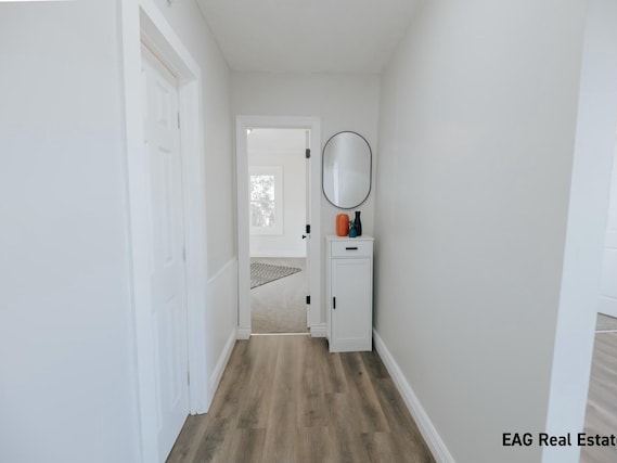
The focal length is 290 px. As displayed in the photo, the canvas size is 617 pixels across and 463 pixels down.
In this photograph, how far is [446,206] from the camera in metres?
1.50

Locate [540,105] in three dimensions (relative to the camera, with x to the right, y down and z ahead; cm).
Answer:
(73, -40, 90)

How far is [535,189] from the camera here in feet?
3.05

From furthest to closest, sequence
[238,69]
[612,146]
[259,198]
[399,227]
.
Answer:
[259,198], [238,69], [399,227], [612,146]

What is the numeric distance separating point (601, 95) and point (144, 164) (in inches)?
57.9

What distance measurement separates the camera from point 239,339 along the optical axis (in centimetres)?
294

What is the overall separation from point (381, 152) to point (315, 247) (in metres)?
1.13

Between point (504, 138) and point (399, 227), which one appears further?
point (399, 227)

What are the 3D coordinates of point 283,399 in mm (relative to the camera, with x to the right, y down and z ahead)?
(-175, 1185, 2041)

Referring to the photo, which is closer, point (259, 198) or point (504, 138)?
point (504, 138)

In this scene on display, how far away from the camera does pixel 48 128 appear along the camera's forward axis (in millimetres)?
730

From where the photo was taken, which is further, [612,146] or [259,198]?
[259,198]

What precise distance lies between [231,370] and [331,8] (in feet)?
9.05

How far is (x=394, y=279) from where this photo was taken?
2.31m

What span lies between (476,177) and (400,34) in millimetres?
1531

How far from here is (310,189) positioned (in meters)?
2.95

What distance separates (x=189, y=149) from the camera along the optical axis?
69.2 inches

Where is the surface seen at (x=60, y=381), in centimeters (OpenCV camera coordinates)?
(-65, 39, 77)

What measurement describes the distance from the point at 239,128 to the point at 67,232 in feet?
7.33

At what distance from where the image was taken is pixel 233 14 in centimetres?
193

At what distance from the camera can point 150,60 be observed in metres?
1.40

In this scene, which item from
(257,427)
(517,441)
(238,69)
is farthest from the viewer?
(238,69)

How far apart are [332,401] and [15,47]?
7.41 feet
